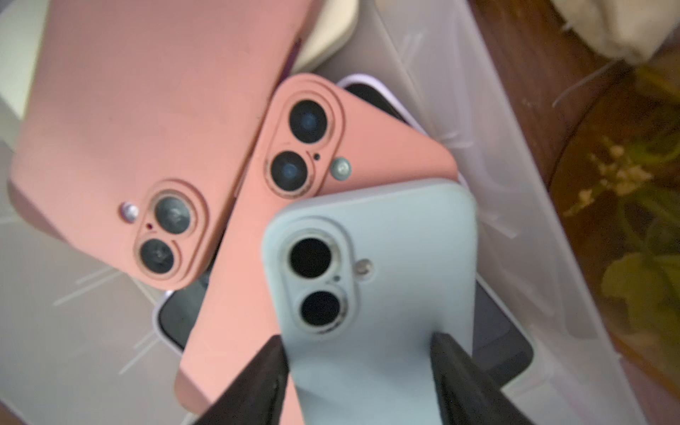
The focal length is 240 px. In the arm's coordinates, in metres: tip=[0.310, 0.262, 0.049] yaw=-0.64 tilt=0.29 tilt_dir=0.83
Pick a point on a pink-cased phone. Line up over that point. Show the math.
Pink-cased phone: at (157, 80)
Going straight down, the gripper lands at: (347, 349)
Error right in the image ≈ -0.073 m
Error up in the image ≈ 0.096 m
Image right, in the arm's axes = (cos(yaw), sin(yaw)) = (cos(-0.64), sin(-0.64)) = (0.802, -0.597)
Image up, in the arm's axes = (-sin(yaw), cos(yaw)) = (0.597, 0.802)
Move = error right · image right + error up · image up = -0.073 · (0.802, -0.597) + 0.096 · (0.597, 0.802) = (-0.001, 0.121) m
Goal = tip + move = (0.310, 0.262) + (-0.001, 0.121) = (0.309, 0.383) m
Length of the move = √((-0.001)² + 0.121²) = 0.121 m
Already lined up (within 0.02 m)? 0.121 ≥ 0.02, so no
